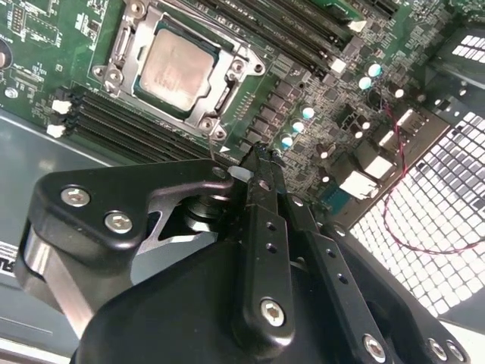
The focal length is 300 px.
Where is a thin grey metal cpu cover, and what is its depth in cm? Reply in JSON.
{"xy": [227, 89], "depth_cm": 20.4}
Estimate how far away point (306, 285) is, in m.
0.084
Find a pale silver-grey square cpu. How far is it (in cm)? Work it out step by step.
Position in the image: (173, 67)
Endpoints: (148, 57), (209, 87)
Apparent span = √((209 − 148)² + (87 − 57)²) = 68 px
Real span ≈ 4.3 cm
Depth = focal length × real span ÷ apparent span = 300 × 4.3 ÷ 68 = 19.0 cm
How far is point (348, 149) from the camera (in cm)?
23.1
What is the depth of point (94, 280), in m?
0.065
